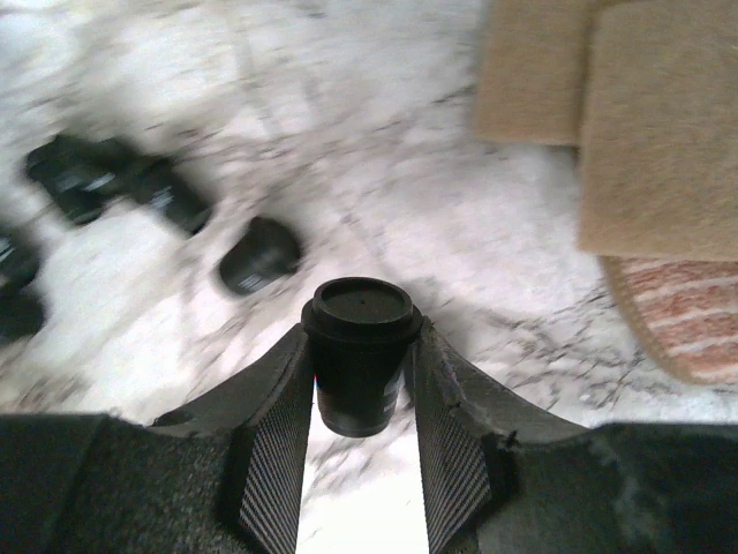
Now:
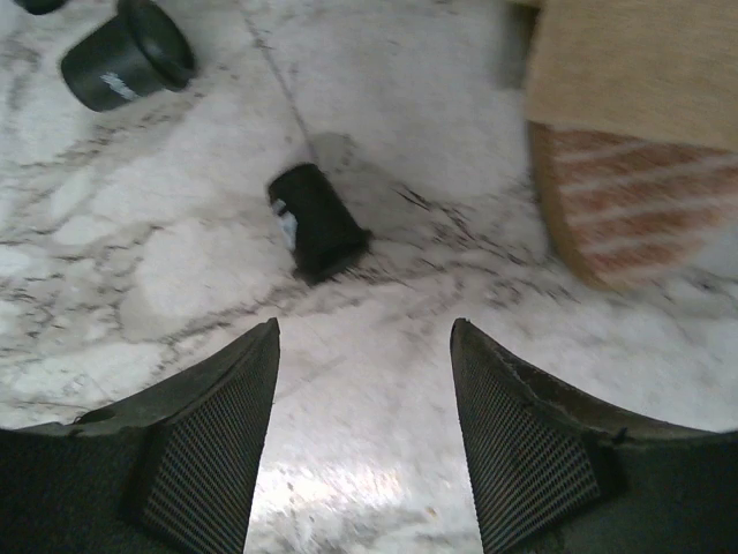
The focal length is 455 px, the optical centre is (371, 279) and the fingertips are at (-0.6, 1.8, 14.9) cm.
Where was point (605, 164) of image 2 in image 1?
[677, 271]
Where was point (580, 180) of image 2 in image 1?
[654, 288]
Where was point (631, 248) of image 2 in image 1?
[720, 347]
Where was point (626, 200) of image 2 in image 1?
[706, 303]
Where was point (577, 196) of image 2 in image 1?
[653, 303]
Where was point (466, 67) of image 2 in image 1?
[523, 201]
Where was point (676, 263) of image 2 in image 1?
out of view
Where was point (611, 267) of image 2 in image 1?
[703, 365]
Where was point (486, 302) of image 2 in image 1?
[581, 404]
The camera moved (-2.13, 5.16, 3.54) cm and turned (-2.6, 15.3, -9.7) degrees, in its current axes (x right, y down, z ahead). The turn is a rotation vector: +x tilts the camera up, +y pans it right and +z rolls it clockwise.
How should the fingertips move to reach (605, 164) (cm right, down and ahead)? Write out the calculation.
Same point in image 1: (677, 271)
Lens distortion: small
Without the rotation = (677, 271) rotated by (2.6, -15.3, 9.7) degrees = (524, 288)
Disparity in y = 288 - 164 = 124 px
Pixels from centre = 288 - 279 = 9 px
Depth = (focal length × move down - pixels from centre × move ahead) / disparity = (455 × 5.16 - 9 × 3.54) / 124 = (2347.8 - 31.86) / 124 = 2315.94 / 124 = 18.7 cm
Right of the camera = (x - centre x) × depth / focal length = (605 - 371) × 18.7 / 455 = 9.6 cm
Down from the camera = (y - centre y) × depth / focal length = (164 - 279) × 18.7 / 455 = -4.7 cm
From the fingertips = (right, down, depth) - fingertips = (9.6, -4.7, 18.7) - (-0.6, 1.8, 14.9) = (10.2, -6.5, 3.8) cm
Would closing now pinch that exact spot? no
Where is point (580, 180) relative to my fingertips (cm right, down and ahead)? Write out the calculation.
Same point in image 1: (654, 288)
Lens distortion: small
Without the rotation = (654, 288) rotated by (2.6, -15.3, 9.7) degrees = (504, 300)
Disparity in y = 300 - 180 = 120 px
Pixels from centre = 300 - 279 = 21 px
Depth = (focal length × move down - pixels from centre × move ahead) / disparity = (455 × 5.16 - 21 × 3.54) / 120 = (2347.8 - 74.34) / 120 = 2273.46 / 120 = 18.9 cm
Right of the camera = (x - centre x) × depth / focal length = (580 - 371) × 18.9 / 455 = 8.7 cm
Down from the camera = (y - centre y) × depth / focal length = (180 - 279) × 18.9 / 455 = -4.1 cm
From the fingertips = (right, down, depth) - fingertips = (8.7, -4.1, 18.9) - (-0.6, 1.8, 14.9) = (9.3, -5.9, 4.0) cm
Would closing now pinch that exact spot? no
